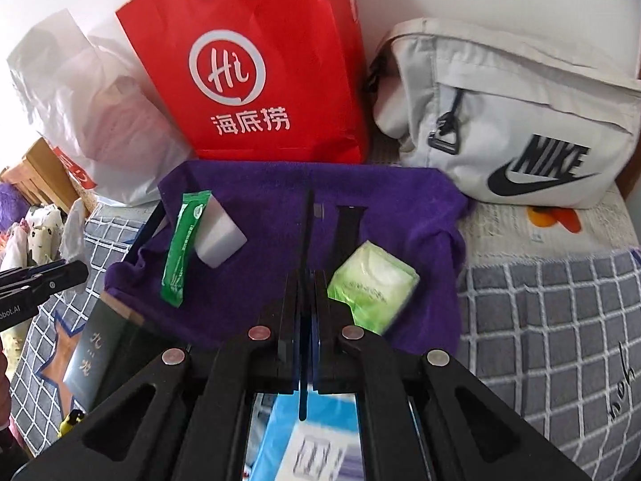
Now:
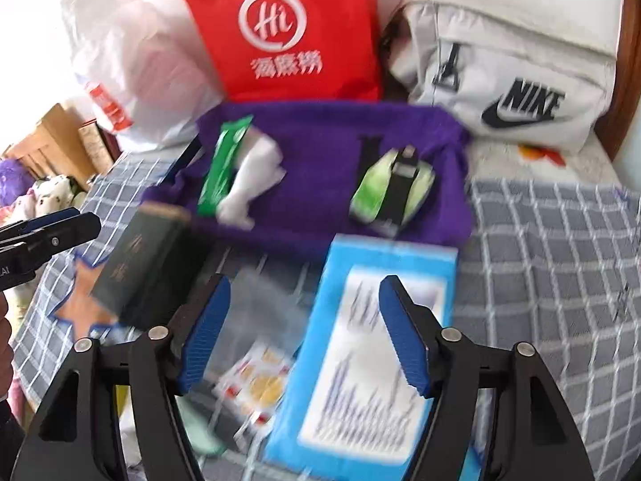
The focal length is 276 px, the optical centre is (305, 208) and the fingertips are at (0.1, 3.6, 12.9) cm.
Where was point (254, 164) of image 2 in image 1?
[214, 248]
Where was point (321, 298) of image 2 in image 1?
[266, 441]
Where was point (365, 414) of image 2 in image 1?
out of view
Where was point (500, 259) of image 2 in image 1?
[490, 369]
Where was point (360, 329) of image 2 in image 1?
[305, 477]
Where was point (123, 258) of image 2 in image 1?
[86, 353]
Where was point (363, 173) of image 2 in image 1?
[337, 264]
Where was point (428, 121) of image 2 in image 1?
[420, 188]
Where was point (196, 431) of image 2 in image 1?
out of view
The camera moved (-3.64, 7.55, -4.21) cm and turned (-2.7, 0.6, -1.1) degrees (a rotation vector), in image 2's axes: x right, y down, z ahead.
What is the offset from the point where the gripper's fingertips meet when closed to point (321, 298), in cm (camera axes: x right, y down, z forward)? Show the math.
In image 1: (266, 441)
Lens distortion: too large to triangulate
Estimated depth ≈ 16.6 cm
Right of the camera ≈ 1.0 cm
Down from the camera ≈ 5.6 cm
From the fingertips = (right, down, depth) − fingertips = (1.0, 5.6, 16.6) − (0.1, 3.6, 12.9) = (0.9, 2.0, 3.7) cm
If I closed now, would that point be between the fingertips? no
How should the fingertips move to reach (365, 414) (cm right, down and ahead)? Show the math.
In image 1: out of view, so can't triangulate
Estimated depth ≈ 11.6 cm
Right of the camera ≈ 3.2 cm
Down from the camera ≈ 11.2 cm
From the fingertips = (right, down, depth) − fingertips = (3.2, 11.2, 11.6) − (0.1, 3.6, 12.9) = (3.1, 7.6, -1.3) cm
If I closed now, would that point be between the fingertips? no
